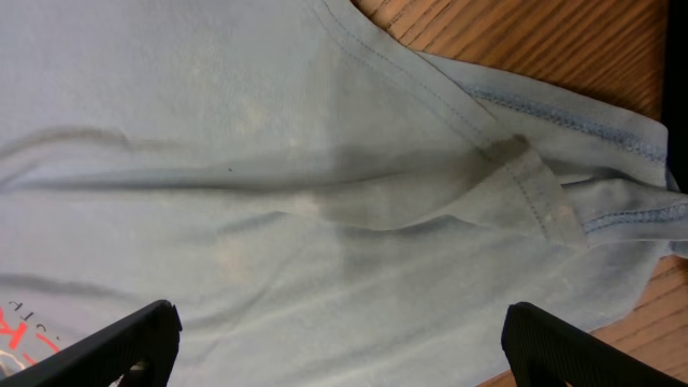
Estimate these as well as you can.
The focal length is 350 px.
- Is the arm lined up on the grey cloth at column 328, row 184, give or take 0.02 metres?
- yes
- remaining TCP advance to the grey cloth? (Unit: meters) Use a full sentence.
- Along the tool axis, the grey cloth sits beyond the tool tip by 0.107 metres.
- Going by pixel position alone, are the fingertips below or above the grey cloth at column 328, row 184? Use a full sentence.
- In the picture, the fingertips are below the grey cloth at column 328, row 184.
